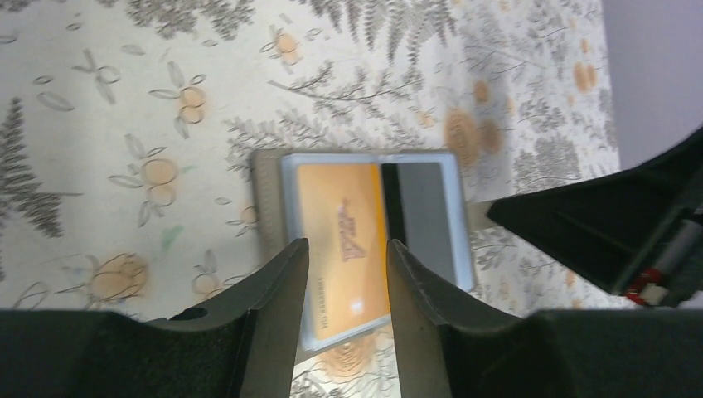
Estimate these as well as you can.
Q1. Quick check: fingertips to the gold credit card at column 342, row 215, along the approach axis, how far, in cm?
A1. 3.3cm

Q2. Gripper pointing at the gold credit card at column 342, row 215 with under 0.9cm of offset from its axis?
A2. no

